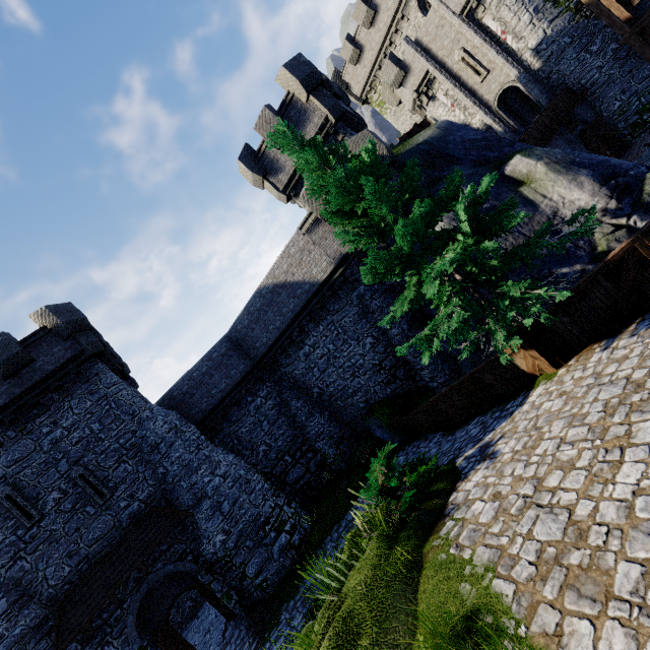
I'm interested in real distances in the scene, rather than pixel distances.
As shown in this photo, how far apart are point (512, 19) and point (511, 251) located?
22.1 meters

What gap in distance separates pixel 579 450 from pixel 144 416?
17.5 metres

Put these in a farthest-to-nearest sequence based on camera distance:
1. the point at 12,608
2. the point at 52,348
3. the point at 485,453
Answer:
the point at 52,348
the point at 12,608
the point at 485,453

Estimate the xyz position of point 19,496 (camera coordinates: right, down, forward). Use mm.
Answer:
(-12985, 7281, 13828)

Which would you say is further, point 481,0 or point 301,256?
point 481,0

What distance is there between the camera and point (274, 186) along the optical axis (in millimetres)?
19516

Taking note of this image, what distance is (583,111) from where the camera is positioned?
20.0 m

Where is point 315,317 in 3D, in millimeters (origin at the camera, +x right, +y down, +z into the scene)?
(-524, -414, 17656)

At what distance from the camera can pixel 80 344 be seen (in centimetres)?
1617

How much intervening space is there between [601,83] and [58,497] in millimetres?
36835

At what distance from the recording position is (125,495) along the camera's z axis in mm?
15047

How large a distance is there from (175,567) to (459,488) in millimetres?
14537

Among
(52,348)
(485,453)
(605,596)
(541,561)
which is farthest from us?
(52,348)

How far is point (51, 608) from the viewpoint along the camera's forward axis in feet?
42.6

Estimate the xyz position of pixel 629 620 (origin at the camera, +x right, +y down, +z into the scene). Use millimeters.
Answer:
(2722, 2640, 2908)

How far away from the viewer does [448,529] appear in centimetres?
553

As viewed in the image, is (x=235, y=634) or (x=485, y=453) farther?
(x=235, y=634)

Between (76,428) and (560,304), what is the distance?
19662mm

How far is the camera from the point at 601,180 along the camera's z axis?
444 inches

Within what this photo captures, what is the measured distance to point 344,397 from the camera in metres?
19.0

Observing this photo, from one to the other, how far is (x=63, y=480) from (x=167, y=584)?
674 centimetres

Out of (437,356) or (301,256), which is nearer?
(437,356)

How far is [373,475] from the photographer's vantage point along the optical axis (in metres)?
6.88
